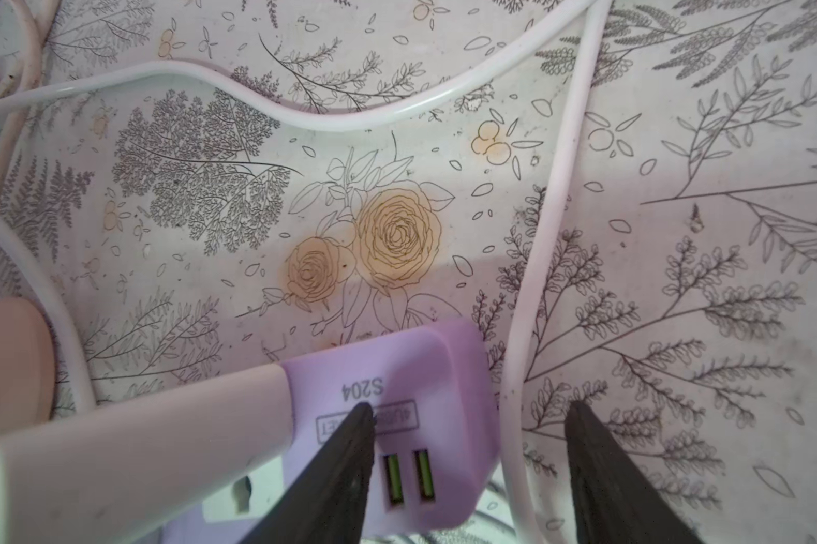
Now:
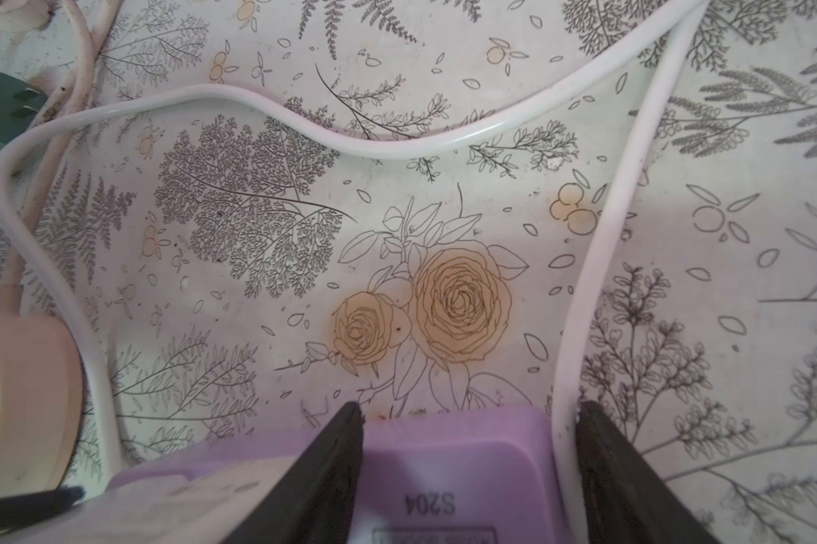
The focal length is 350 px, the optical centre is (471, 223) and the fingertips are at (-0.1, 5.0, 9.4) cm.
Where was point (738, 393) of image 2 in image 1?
[625, 281]
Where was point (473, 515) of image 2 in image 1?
[398, 392]
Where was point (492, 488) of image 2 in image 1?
[410, 367]
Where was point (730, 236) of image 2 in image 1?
[618, 152]
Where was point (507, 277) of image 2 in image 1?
[437, 209]
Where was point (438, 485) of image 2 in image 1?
[370, 374]
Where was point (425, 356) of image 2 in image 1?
[368, 286]
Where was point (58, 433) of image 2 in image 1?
[34, 403]
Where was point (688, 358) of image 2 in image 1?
[586, 258]
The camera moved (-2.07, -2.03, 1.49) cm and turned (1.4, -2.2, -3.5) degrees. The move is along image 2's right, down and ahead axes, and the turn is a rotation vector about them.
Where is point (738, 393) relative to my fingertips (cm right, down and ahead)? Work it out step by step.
Same point in image 1: (625, 281)
Lens distortion: small
Without the rotation = (625, 281) rotated by (-1.4, 2.2, 3.5) degrees = (638, 301)
Parallax in x = 638 - 738 = -100 px
Pixels from centre = 638 - 471 = 167 px
Depth = (focal length × move right - pixels from centre × move ahead) / parallax = (350 × (-2.07) - 167 × 1.49) / (-100) = (-724.5 - 248.83) / (-100) = -973.33 / (-100) = 9.7 cm
Right of the camera ≈ 7.5 cm
Down from the camera ≈ 4.5 cm
Offset = (right, down, depth) - fingertips = (7.5, 4.5, 9.7) - (-0.1, 5.0, 9.4) = (7.6, -0.5, 0.3) cm
Between the fingers? no
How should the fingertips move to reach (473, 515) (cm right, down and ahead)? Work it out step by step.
Same point in image 1: (398, 392)
Lens distortion: small
Without the rotation = (398, 392) rotated by (-1.4, 2.2, 3.5) degrees = (401, 397)
Parallax in y = 397 - 515 = -118 px
Pixels from centre = 397 - 223 = 174 px
Depth = (focal length × move down - pixels from centre × move ahead) / parallax = (350 × (-2.03) - 174 × 1.49) / (-118) = (-710.5 - 259.26) / (-118) = -969.76 / (-118) = 8.2 cm
Right of the camera ≈ 0.1 cm
Down from the camera ≈ 6.5 cm
Offset = (right, down, depth) - fingertips = (0.1, 6.5, 8.2) - (-0.1, 5.0, 9.4) = (0.2, 1.5, -1.2) cm
Between the fingers? yes
